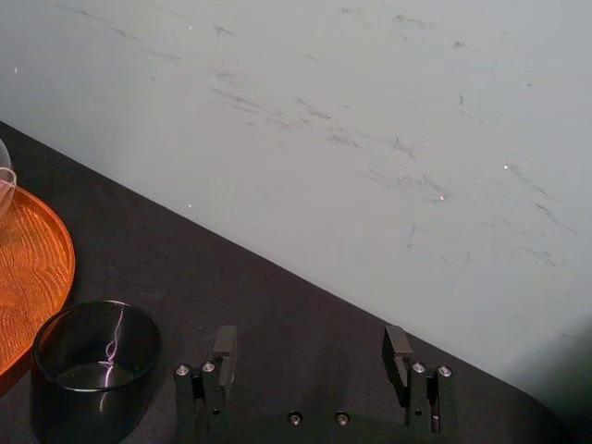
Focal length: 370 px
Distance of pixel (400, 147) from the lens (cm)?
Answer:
roughly 35 cm
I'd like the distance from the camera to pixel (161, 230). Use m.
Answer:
roughly 0.42 m
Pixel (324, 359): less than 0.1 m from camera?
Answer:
no
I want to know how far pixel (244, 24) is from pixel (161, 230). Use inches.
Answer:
roughly 9 in
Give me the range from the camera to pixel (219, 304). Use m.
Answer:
roughly 0.35 m
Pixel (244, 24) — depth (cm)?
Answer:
roughly 36 cm
